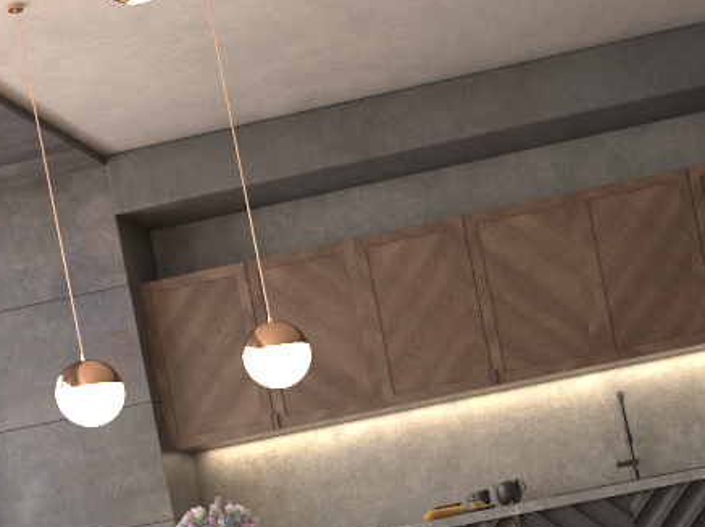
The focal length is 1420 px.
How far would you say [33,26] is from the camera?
5.77 meters

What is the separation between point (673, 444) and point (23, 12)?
369cm

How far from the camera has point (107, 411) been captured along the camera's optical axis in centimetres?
521

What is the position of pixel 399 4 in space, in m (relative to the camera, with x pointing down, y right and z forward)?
(-1.05, 0.20, 6.13)

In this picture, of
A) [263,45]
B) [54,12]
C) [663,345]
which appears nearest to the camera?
[54,12]

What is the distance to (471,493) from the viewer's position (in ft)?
23.4

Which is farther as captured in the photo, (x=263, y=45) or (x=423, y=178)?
(x=423, y=178)

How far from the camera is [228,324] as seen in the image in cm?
740

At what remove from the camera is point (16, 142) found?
6.92m

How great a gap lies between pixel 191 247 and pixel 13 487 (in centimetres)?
157

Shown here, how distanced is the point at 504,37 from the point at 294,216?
163 centimetres

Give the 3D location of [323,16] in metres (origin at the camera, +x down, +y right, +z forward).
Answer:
(-0.99, -0.10, 6.14)

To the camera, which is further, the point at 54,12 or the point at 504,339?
the point at 504,339

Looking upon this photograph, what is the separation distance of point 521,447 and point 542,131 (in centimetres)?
160

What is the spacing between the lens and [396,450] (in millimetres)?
7473

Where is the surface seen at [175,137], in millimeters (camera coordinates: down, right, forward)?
(-600, -862, 7414)

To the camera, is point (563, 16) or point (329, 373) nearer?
point (563, 16)

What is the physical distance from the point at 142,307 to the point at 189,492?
3.21ft

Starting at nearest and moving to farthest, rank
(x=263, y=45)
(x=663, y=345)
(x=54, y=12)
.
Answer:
(x=54, y=12) < (x=263, y=45) < (x=663, y=345)

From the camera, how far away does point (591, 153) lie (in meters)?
7.49

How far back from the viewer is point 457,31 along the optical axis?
21.5ft

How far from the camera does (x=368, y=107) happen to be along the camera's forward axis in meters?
7.27

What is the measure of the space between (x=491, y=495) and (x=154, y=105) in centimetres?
252
